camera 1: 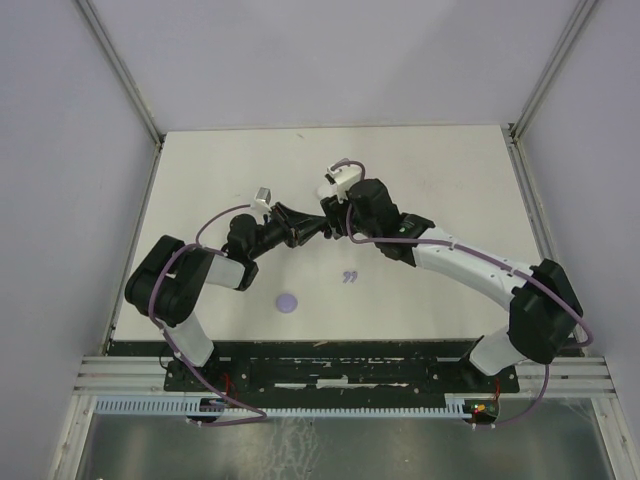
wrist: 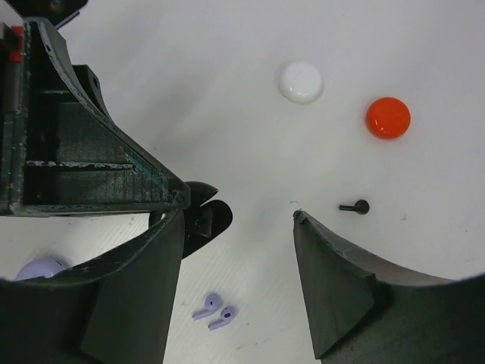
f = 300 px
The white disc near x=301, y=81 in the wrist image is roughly 2.0 in across.
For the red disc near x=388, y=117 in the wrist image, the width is 2.0 in.
